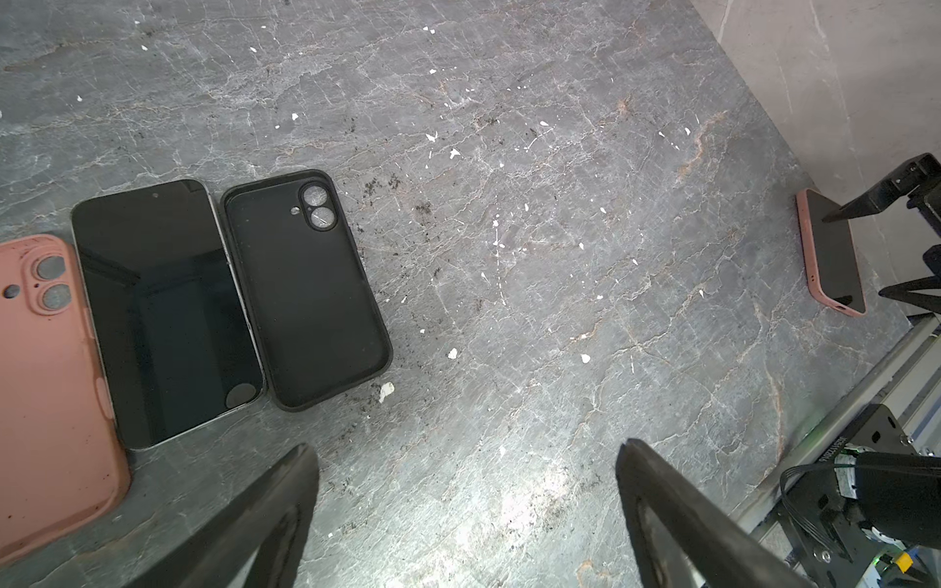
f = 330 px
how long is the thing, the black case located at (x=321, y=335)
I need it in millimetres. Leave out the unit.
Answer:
154
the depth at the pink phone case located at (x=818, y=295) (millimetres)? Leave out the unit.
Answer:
375
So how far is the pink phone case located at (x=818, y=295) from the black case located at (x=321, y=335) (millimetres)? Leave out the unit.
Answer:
522
